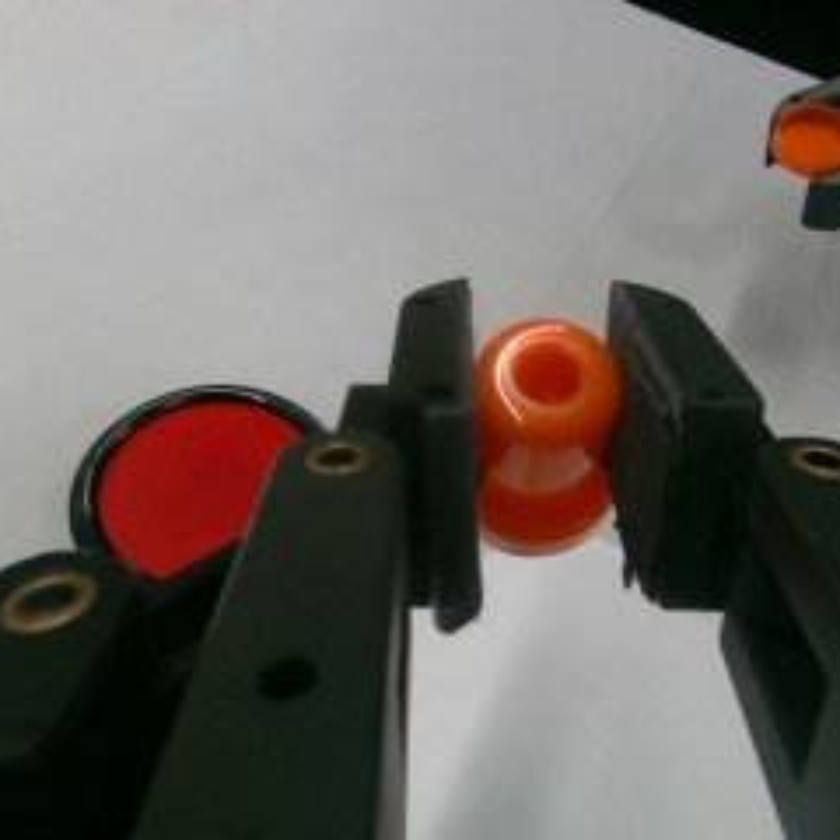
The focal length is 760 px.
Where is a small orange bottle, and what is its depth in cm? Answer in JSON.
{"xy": [544, 365], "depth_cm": 10.0}
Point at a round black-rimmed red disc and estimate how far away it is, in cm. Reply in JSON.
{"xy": [173, 470], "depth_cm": 19.8}
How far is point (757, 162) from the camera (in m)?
0.371
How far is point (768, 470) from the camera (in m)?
0.073
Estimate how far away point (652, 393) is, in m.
0.087
